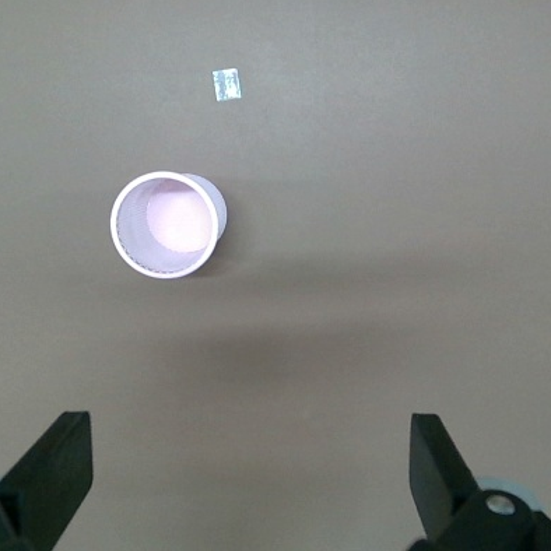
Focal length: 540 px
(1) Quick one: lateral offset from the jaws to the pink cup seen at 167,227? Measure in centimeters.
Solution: left: 10.5
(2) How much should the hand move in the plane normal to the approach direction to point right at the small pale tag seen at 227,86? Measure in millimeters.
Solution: left: 48 and up: 161
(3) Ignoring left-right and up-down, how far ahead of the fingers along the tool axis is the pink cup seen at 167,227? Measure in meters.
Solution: 0.358
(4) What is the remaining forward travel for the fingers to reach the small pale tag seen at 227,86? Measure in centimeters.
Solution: 37.4
